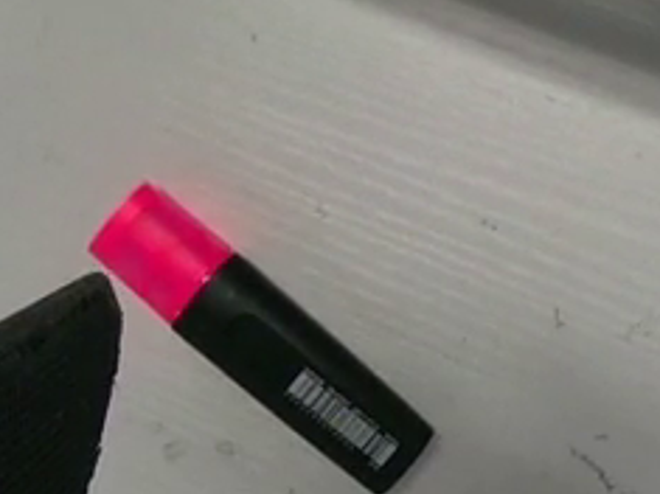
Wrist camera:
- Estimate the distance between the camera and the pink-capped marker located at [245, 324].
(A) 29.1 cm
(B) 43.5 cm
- (A) 29.1 cm
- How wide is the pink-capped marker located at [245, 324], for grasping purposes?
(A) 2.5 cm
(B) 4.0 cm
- (A) 2.5 cm
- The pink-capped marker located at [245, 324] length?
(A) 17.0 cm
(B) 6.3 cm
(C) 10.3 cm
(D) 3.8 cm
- (C) 10.3 cm
